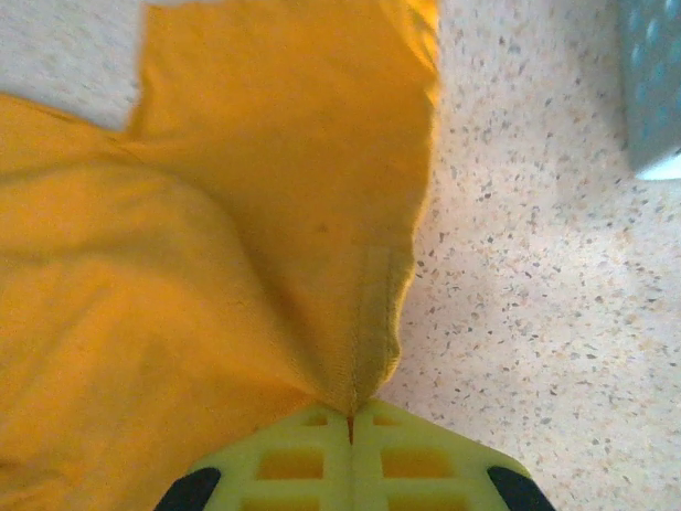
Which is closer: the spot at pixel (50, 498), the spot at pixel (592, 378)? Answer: The spot at pixel (592, 378)
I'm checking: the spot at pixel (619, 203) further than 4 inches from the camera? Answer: Yes
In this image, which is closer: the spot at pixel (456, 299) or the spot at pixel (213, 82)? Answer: The spot at pixel (456, 299)
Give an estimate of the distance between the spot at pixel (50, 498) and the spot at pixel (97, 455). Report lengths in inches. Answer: Around 1.5 inches
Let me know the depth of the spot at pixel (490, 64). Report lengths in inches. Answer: Around 7.9 inches
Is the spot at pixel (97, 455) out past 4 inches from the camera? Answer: Yes
